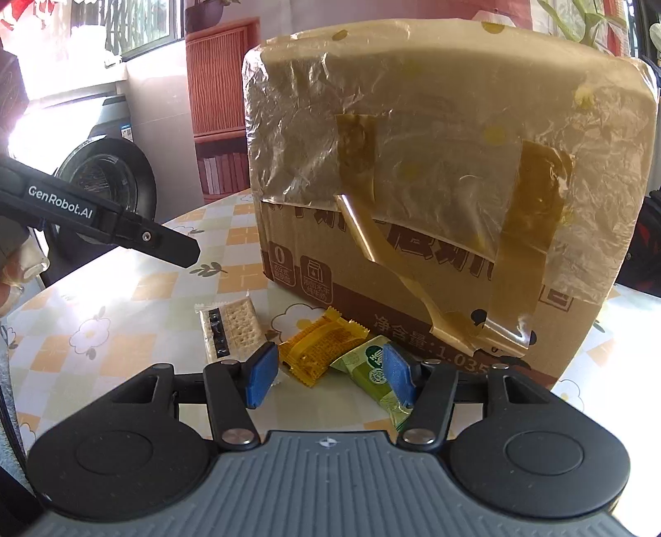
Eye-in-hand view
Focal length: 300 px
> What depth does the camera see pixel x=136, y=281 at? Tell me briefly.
Somewhere near 34.8 cm.
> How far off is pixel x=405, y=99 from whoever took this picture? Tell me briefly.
15.1 cm.
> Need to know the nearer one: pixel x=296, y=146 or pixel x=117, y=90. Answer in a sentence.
Pixel x=296, y=146 is in front.
